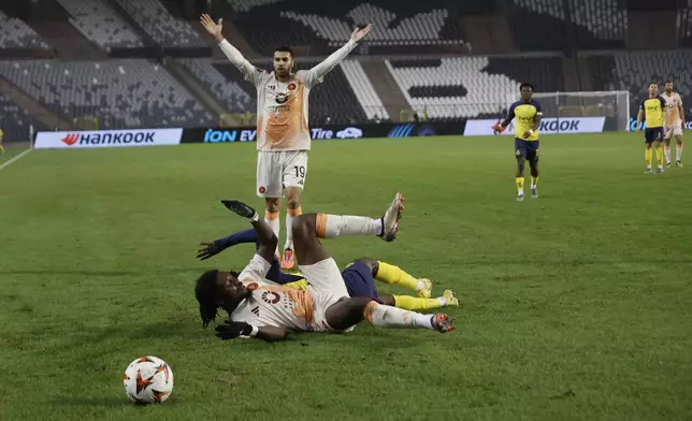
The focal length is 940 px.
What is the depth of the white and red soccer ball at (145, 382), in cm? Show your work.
Endpoints: (122, 379), (174, 379)
Actual span ~ 30.8 cm
Span in pixels = 174 - 122 = 52 px
Depth = focal length * actual span / span in pixels = 940 * 30.8 / 52 = 556.8 cm
